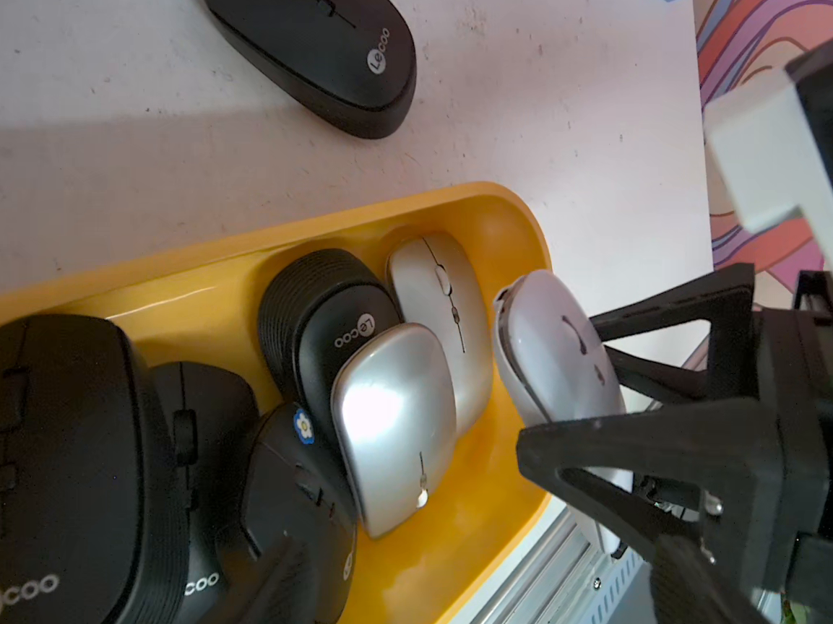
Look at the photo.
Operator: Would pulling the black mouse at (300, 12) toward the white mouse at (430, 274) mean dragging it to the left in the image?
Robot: No
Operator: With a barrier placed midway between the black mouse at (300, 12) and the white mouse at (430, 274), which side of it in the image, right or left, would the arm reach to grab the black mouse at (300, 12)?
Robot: Left
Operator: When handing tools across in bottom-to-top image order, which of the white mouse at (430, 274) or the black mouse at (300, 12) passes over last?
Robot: The black mouse
